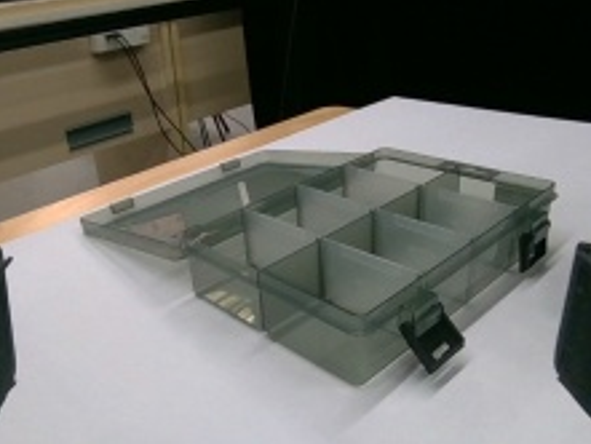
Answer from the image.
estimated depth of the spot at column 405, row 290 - 10.7 inches.
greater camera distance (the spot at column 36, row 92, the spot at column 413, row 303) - The spot at column 36, row 92.
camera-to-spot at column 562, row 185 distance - 18.8 inches.
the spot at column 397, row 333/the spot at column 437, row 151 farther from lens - The spot at column 437, row 151.
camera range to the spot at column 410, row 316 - 10.8 inches.
